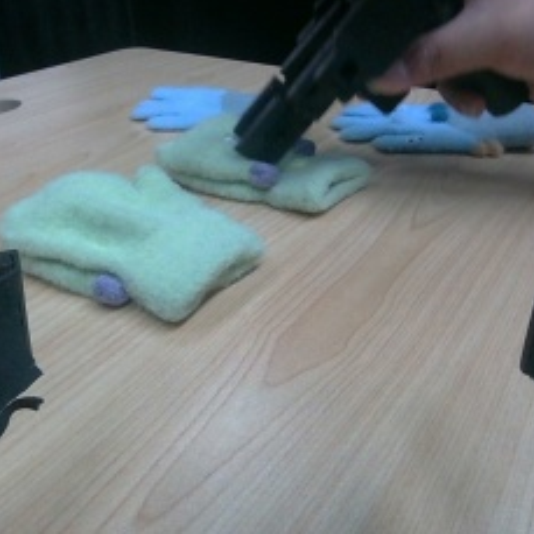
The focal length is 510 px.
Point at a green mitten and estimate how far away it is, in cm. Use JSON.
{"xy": [120, 239], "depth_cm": 21.6}
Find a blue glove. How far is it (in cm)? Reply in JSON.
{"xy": [425, 129], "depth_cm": 34.4}
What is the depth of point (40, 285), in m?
0.226
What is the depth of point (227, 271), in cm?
21.5
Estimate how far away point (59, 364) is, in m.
0.184
